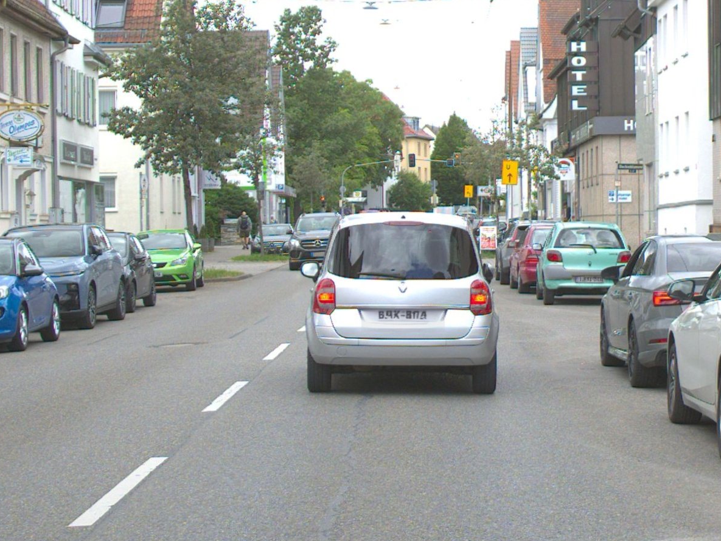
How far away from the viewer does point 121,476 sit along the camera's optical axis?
41.9ft

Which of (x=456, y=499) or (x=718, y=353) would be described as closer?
(x=456, y=499)

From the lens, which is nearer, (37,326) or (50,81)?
(37,326)

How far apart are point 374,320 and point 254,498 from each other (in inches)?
225

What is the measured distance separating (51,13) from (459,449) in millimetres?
36697

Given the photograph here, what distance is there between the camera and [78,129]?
181ft

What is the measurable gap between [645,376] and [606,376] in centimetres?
158

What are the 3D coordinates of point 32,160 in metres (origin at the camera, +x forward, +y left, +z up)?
(46.36, 7.25, 2.40)

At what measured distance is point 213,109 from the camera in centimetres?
5555

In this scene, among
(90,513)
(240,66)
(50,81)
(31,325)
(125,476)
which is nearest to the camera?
(90,513)

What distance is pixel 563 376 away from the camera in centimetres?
2027

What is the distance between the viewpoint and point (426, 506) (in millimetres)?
11178

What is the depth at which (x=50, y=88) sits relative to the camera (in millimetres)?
51300

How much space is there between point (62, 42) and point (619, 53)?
2578 cm

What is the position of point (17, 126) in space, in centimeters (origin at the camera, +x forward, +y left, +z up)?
(4639, 757, 315)

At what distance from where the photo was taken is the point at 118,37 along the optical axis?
61.7 m

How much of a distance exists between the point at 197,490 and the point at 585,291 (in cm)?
2671

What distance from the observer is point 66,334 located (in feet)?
94.4

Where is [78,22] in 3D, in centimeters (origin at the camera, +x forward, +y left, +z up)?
(5557, 748, 653)

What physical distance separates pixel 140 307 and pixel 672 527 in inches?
985

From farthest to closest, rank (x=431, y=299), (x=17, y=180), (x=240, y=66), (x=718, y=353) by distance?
1. (x=240, y=66)
2. (x=17, y=180)
3. (x=431, y=299)
4. (x=718, y=353)

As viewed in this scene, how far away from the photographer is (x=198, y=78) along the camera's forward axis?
181ft
